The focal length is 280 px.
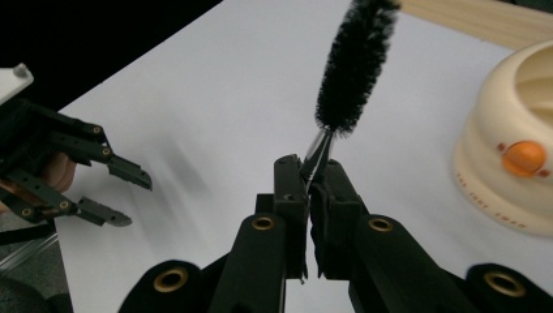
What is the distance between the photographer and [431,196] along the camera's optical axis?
0.235m

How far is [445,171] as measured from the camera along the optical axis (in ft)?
0.793

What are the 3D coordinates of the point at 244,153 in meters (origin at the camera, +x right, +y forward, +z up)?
(-0.035, 0.316, 0.003)

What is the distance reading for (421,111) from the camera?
0.916ft

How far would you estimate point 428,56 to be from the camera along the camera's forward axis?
0.314 meters

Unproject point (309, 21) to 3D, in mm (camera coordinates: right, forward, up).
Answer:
(49, 410, 196)

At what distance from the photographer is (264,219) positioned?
7.7 centimetres

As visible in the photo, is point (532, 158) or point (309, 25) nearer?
point (532, 158)

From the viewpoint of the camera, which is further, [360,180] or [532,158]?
[360,180]

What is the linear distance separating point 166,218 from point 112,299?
0.087m

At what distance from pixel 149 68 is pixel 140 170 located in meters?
0.285

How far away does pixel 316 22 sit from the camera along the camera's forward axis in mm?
405

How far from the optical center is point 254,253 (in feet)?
0.208

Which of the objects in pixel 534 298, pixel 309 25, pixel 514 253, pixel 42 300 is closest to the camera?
pixel 534 298

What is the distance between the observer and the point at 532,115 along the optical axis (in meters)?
0.149

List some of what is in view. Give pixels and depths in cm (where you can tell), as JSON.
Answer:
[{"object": "container", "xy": [515, 150], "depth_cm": 15.1}, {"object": "black bristle brush", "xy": [355, 64]}, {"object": "worktop", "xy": [215, 84], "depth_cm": 39.6}]

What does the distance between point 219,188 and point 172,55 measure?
0.287 metres

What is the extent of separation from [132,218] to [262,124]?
0.180 m
